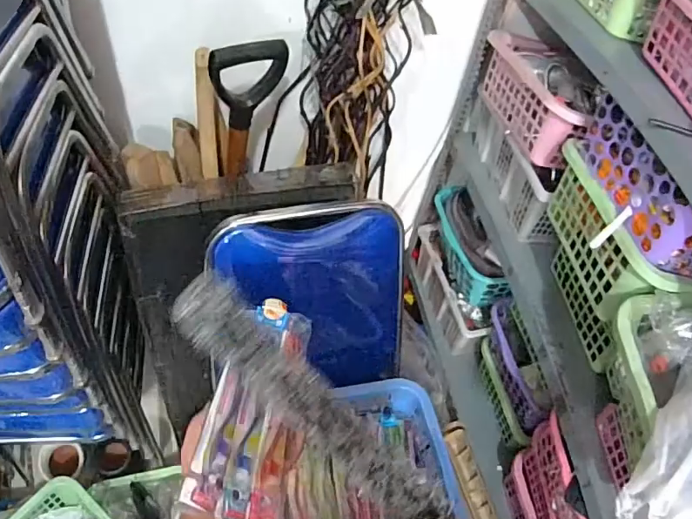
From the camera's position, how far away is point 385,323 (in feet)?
3.06

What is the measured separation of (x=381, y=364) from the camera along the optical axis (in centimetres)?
98.6

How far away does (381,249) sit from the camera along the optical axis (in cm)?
86.6

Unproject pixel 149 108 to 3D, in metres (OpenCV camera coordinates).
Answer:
(-0.415, -0.338, 1.071)

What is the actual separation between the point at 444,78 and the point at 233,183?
51.3 cm

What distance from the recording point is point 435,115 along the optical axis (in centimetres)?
119.6

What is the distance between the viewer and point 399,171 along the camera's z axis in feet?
4.43

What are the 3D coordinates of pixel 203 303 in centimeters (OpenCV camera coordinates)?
(-11.9, 3.5, 43.6)

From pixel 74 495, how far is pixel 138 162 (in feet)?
2.54

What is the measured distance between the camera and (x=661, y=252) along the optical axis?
2.057 ft

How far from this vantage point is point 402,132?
4.114 feet

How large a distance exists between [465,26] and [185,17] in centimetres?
54.4

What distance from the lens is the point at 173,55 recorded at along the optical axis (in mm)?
996

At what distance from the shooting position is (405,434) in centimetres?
90.8

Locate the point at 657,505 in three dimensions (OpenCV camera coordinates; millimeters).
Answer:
(342, 247, 457)
